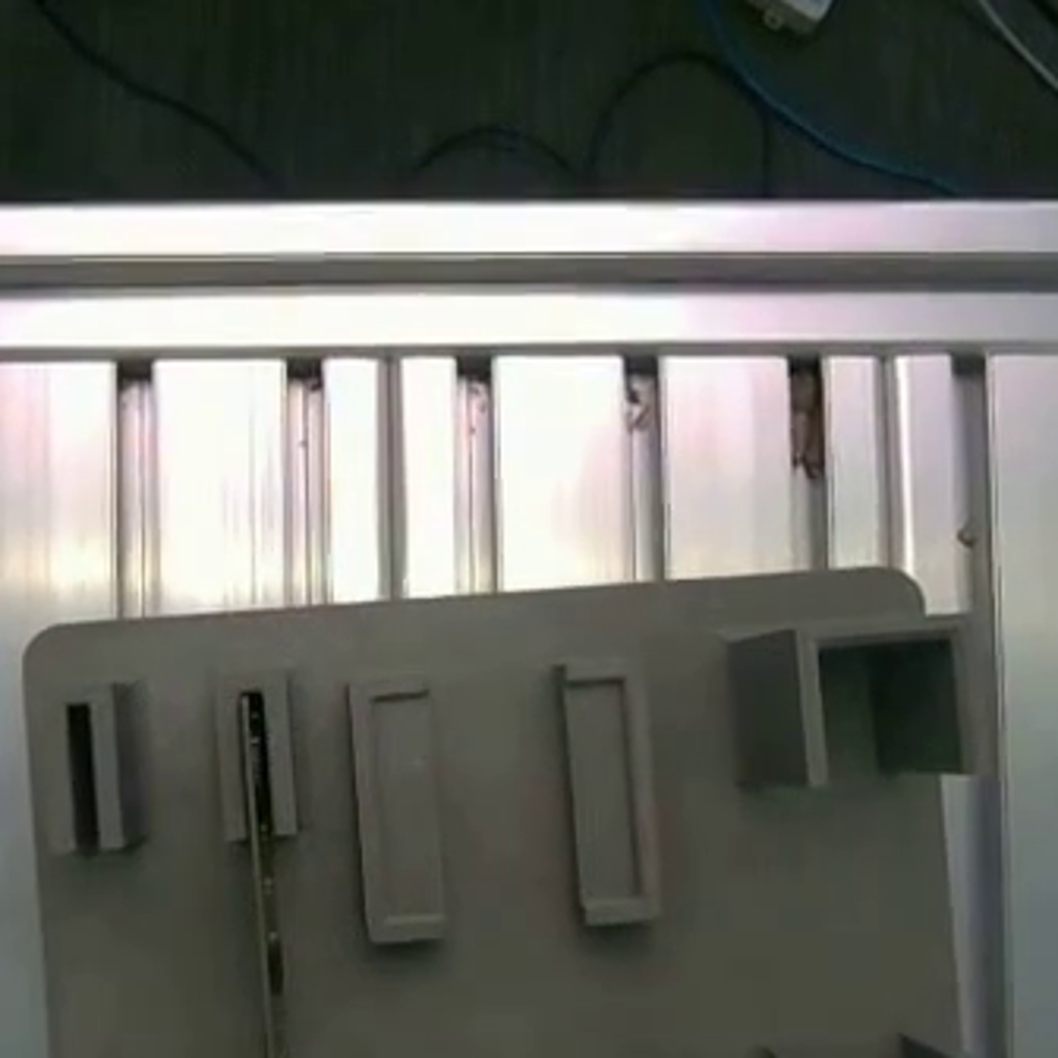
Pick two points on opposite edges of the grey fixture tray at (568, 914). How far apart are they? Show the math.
Actual size ≈ 20.5 cm
Edge pixels: (54, 1048), (956, 983)
Size in pixels = √((956 - 54)² + (1048 - 983)²) = 904 px
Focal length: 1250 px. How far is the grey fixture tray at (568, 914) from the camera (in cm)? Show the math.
Depth = focal length · actual size / size in pixels = 1250 · 20.5 / 904 = 28.3 cm
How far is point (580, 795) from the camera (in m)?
0.274
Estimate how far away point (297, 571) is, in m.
0.291
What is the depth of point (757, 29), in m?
1.145
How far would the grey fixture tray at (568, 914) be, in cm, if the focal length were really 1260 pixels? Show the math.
Depth = focal length · actual size / size in pixels = 1260 · 20.5 / 904 = 28.6 cm
